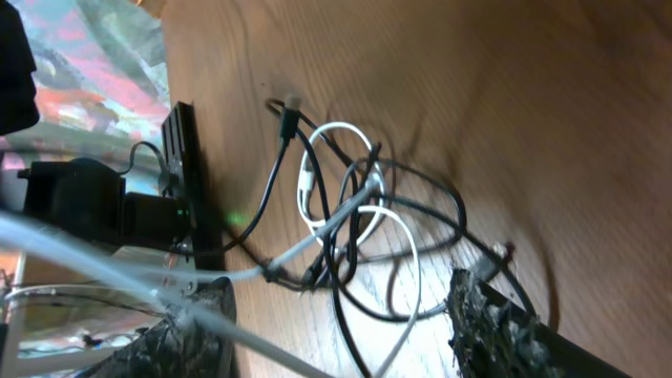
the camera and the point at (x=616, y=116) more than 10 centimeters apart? yes
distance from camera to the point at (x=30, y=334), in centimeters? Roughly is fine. Its depth is about 133 centimeters.
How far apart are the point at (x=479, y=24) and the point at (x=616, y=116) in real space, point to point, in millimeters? Looks like 109 millimeters.
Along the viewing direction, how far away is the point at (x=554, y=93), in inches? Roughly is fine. Around 8 inches.
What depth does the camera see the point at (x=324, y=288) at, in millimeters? Looks like 284 millimeters.
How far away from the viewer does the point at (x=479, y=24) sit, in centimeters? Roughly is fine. Around 24 centimeters.
